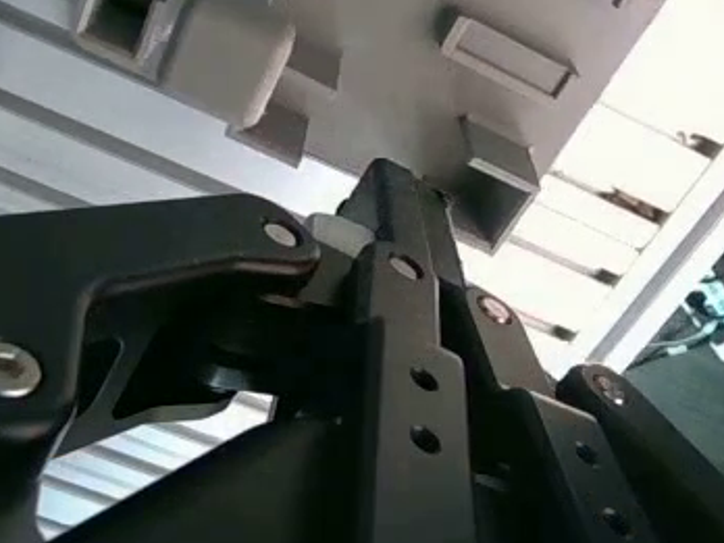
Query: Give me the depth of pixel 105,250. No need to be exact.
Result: roughly 10 cm
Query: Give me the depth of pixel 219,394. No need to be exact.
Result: roughly 11 cm
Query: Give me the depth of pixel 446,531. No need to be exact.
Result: roughly 8 cm
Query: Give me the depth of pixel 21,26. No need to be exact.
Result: roughly 35 cm
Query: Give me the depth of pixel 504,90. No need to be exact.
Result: roughly 36 cm
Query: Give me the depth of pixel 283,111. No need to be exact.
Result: roughly 36 cm
